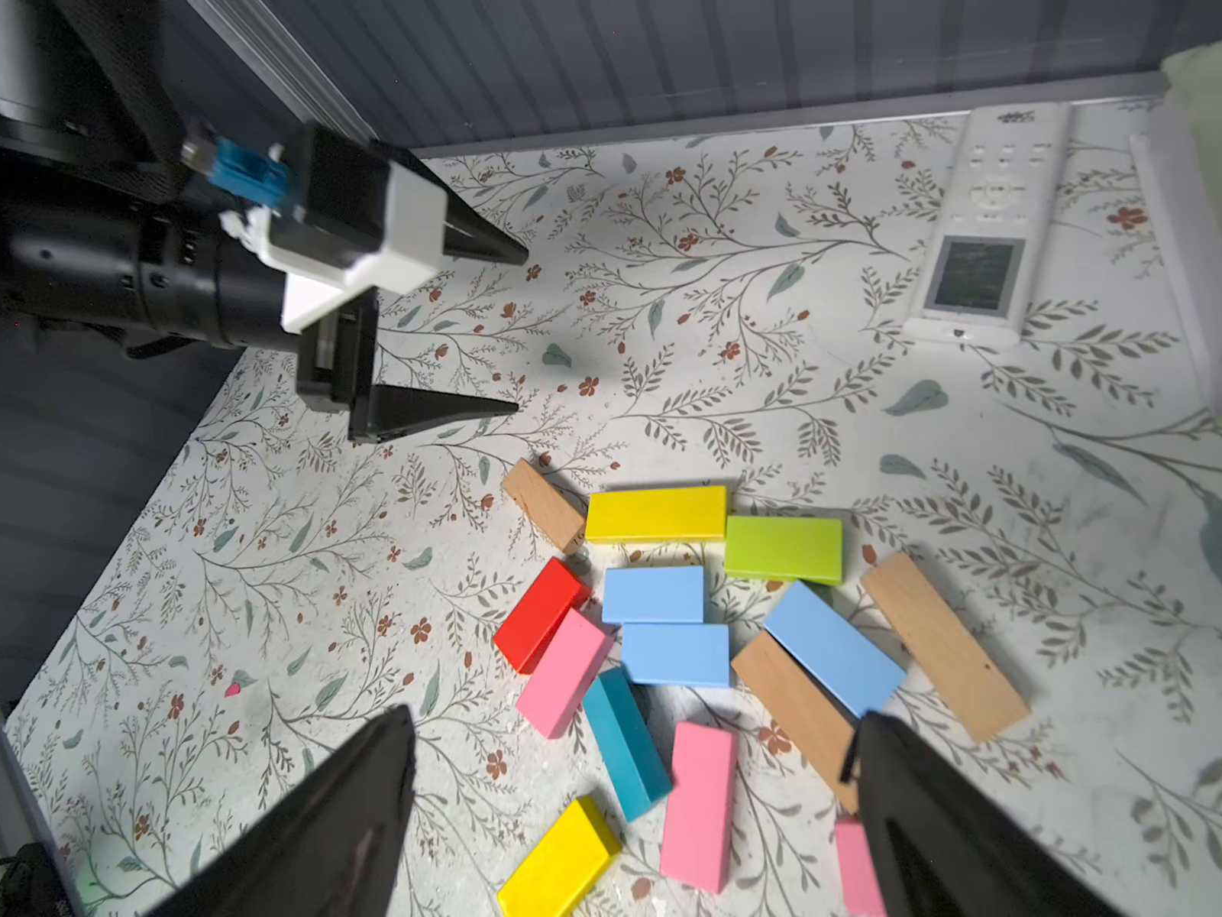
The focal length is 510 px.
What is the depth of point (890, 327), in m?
0.311
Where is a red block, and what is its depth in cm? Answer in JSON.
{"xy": [557, 594], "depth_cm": 31.3}
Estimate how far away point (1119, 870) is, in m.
0.191
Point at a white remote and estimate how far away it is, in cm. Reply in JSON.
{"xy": [975, 281], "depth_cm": 28.3}
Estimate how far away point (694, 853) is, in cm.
23.3
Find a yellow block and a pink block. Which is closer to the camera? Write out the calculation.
Yellow block: pixel (685, 513), depth ≈ 30.2 cm
Pink block: pixel (705, 750), depth ≈ 24.8 cm
Comparison: 24.8 < 30.2
Closer: pink block
